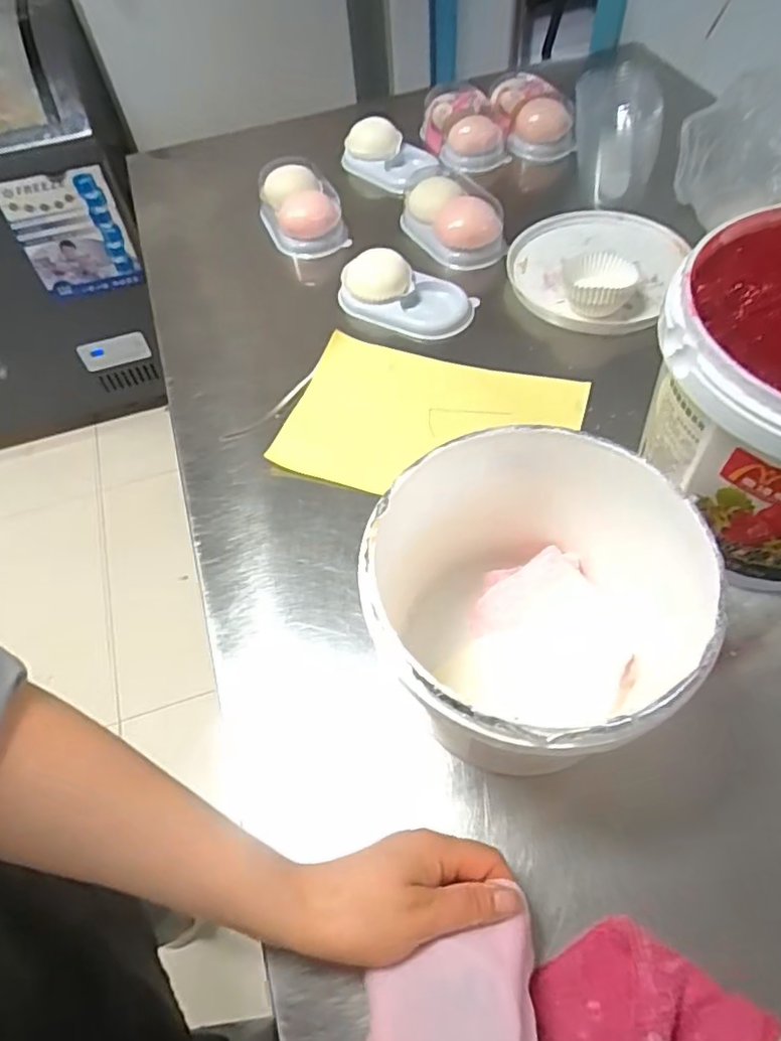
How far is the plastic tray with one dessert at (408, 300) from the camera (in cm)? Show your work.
Opposite edges: (342, 271), (473, 320)
True span: about 14.3 cm
Span in pixels = sqrt((473 - 342)^2 + (320 - 271)^2) = 140 px
Focal length: about 640 px
Distance = focal length * true span / span in pixels = 640 * 14.3 / 140 = 65.4 cm
